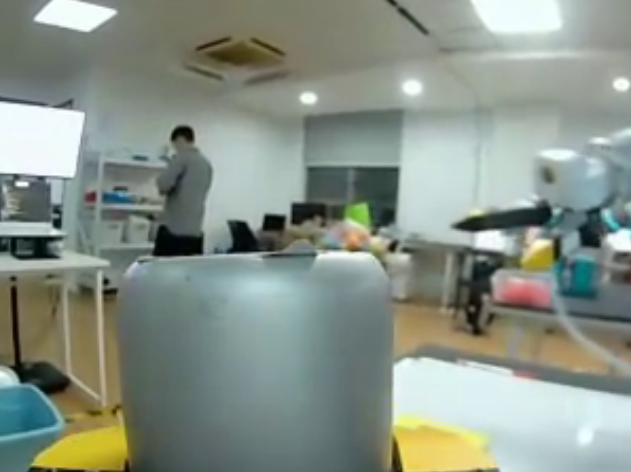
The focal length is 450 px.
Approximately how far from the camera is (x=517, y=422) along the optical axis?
50.7 centimetres

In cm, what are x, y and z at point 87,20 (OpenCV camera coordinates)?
(-190.7, -187.4, 316.4)

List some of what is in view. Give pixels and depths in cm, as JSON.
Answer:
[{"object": "probe", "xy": [265, 434], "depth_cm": 6.6}]

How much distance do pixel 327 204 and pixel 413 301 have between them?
1803 mm

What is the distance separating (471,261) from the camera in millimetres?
4969

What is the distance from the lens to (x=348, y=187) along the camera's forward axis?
6.09 metres

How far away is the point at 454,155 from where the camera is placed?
17.543 ft

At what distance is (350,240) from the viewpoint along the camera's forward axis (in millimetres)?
2424

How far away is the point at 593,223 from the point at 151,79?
208.60 inches

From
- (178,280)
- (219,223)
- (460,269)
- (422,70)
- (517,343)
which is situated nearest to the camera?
(178,280)

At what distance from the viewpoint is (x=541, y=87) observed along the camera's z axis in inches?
163.47

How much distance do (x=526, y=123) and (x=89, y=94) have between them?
16.554 feet

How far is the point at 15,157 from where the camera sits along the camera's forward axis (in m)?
1.81

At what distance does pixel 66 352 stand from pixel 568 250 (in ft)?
7.96

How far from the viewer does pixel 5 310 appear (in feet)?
10.94

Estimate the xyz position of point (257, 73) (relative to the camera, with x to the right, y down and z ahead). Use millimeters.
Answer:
(-628, -1832, 4772)

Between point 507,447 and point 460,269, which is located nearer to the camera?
point 507,447
